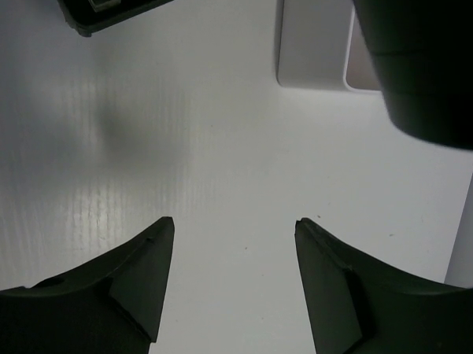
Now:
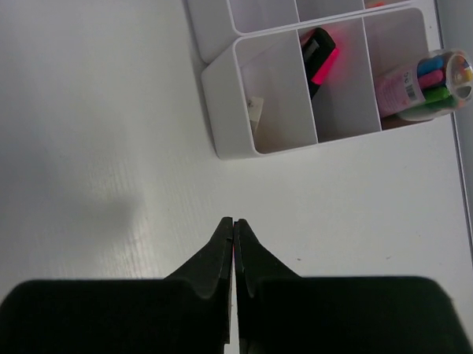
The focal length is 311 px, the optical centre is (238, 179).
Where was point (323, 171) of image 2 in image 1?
[368, 131]
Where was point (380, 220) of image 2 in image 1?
[398, 197]
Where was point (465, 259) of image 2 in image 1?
[447, 251]
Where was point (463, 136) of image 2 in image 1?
out of view
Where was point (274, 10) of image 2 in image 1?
out of view
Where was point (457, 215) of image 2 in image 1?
[456, 210]
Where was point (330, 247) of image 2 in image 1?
[350, 212]
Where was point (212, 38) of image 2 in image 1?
out of view
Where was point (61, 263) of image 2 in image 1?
[80, 158]
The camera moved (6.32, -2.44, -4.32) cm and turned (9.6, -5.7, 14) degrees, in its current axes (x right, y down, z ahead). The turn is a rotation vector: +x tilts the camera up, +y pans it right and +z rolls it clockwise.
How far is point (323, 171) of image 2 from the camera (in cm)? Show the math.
Match in image 1: (368, 131)
Lens distortion: small
With the camera's turn undone = (368, 131) rotated by (-9.6, 5.7, -14) degrees = (393, 148)
Disparity in x = 393 − 323 = 70 px
Pixels from centre = 393 − 238 = 155 px
Depth = (focal length × move right − pixels from centre × move ahead) ÷ disparity = (311 × 6.32 − 155 × (-4.32)) ÷ 70 = (1965.52 − (-669.6)) ÷ 70 = 2635.12 ÷ 70 = 37.6 cm
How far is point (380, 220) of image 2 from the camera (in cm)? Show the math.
Match in image 1: (398, 197)
Lens distortion: small
With the camera's turn undone = (398, 197) rotated by (-9.6, 5.7, -14) degrees = (448, 206)
Disparity in x = 448 − 380 = 68 px
Pixels from centre = 448 − 238 = 210 px
Depth = (focal length × move right − pixels from centre × move ahead) ÷ disparity = (311 × 6.32 − 210 × (-4.32)) ÷ 68 = (1965.52 − (-907.2)) ÷ 68 = 2872.72 ÷ 68 = 42.2 cm
